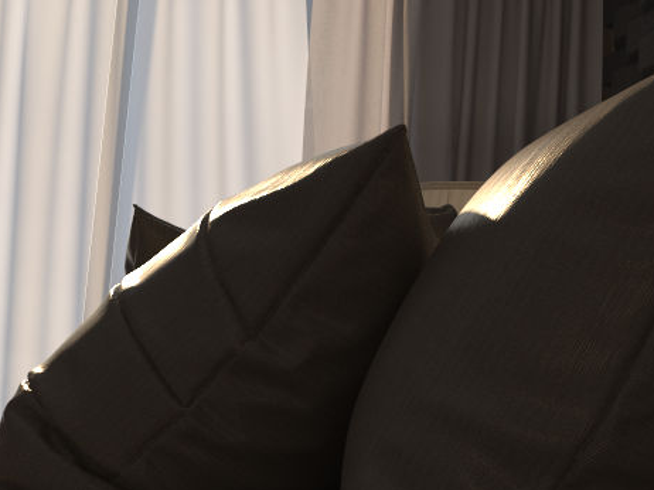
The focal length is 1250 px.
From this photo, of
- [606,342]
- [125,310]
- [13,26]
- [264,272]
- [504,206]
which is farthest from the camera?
[13,26]

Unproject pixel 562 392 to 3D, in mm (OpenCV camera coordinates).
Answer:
(176, 110, 926)

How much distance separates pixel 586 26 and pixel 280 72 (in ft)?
3.46

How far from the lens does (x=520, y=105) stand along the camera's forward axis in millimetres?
4023

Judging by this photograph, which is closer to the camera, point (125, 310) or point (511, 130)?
point (125, 310)

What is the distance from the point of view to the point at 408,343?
1024 millimetres

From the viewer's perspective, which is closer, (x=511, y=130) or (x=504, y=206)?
(x=504, y=206)

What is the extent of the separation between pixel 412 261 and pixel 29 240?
282 cm

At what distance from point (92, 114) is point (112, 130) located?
8 cm

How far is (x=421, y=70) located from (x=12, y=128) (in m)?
1.30

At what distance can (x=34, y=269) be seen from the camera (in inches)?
150

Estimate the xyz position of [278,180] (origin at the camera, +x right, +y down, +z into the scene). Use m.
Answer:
(-0.05, -0.06, 1.20)

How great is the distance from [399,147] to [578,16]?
3199 mm

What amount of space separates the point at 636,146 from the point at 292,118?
3125mm

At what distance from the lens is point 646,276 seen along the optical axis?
3.02ft

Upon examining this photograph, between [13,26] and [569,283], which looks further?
[13,26]

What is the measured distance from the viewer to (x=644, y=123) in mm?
945

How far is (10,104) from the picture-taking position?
396 cm

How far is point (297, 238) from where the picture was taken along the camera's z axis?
3.72ft

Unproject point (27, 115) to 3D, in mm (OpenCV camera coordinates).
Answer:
(-902, -396, 3864)

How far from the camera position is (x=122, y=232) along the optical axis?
3.95 metres

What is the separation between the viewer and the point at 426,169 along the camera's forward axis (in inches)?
158

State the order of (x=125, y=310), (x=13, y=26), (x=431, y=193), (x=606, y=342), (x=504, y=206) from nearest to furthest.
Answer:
(x=606, y=342) → (x=504, y=206) → (x=125, y=310) → (x=431, y=193) → (x=13, y=26)
